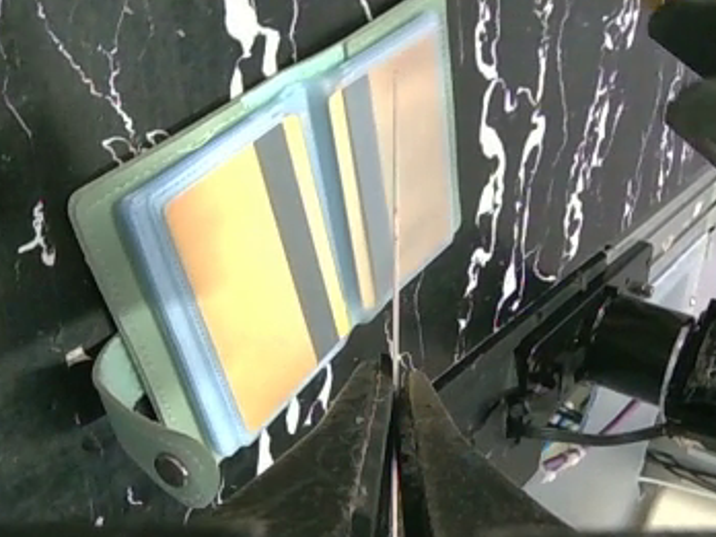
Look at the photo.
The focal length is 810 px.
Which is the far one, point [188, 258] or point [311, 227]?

point [311, 227]

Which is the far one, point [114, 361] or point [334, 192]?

point [334, 192]

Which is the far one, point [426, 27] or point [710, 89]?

point [426, 27]

